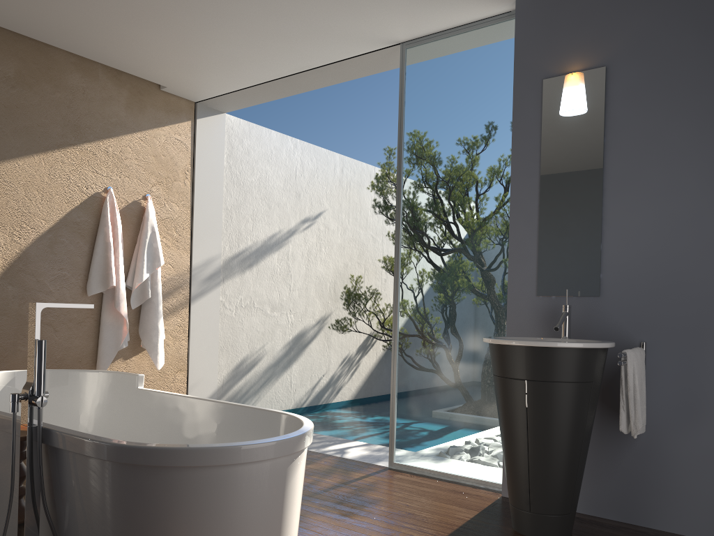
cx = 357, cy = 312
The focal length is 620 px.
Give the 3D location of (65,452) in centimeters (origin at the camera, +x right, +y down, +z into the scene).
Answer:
(-103, 49, 218)

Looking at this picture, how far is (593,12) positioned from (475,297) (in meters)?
1.76

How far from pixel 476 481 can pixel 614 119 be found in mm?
2305

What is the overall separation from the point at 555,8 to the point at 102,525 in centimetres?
353

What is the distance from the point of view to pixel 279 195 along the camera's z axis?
6647mm

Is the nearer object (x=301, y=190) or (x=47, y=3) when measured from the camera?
(x=47, y=3)

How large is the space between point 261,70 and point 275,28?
0.75 meters

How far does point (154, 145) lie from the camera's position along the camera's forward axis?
5398 mm

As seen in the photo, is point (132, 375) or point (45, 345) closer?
point (45, 345)

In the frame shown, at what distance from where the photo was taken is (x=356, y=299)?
23.2 ft

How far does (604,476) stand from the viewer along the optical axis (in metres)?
3.37

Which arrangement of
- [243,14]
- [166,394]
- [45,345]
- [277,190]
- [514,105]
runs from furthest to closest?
[277,190] > [243,14] > [514,105] > [166,394] > [45,345]

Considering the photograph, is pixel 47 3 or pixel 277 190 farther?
pixel 277 190

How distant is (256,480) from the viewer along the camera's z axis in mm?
2084

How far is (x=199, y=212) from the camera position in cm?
579

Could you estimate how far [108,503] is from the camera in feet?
6.71

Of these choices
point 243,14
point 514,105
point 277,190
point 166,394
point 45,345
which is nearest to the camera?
point 45,345

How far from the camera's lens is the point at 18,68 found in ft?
14.7

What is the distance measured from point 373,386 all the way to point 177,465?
6209 mm

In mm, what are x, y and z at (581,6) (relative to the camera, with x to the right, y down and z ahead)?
(1271, -1734, 3497)

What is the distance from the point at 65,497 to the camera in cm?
219

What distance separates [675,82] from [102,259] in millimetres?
4167

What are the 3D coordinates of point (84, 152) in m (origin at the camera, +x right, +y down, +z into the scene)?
(-2.16, -1.27, 4.89)
